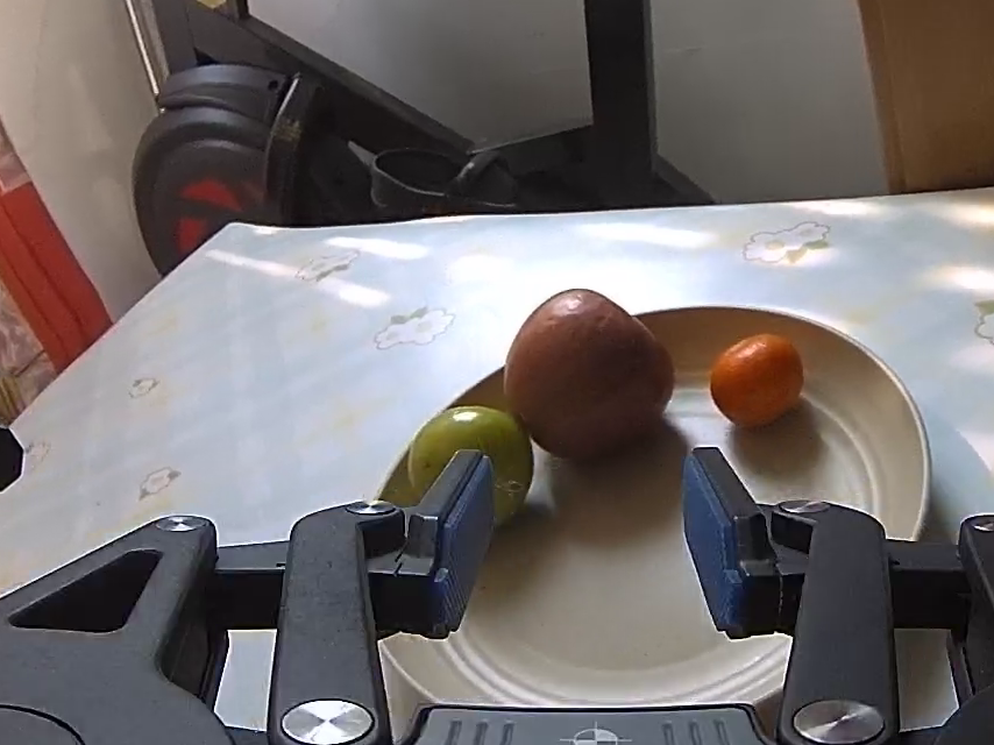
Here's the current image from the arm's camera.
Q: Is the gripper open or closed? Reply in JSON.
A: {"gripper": "open"}
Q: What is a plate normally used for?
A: It is normally used for holding or serving food.
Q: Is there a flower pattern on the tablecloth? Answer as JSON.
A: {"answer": "yes"}
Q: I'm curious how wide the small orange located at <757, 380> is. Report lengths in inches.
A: Approximately 1.4 in.
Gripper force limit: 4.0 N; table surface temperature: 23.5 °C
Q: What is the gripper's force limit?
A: 4.0 N
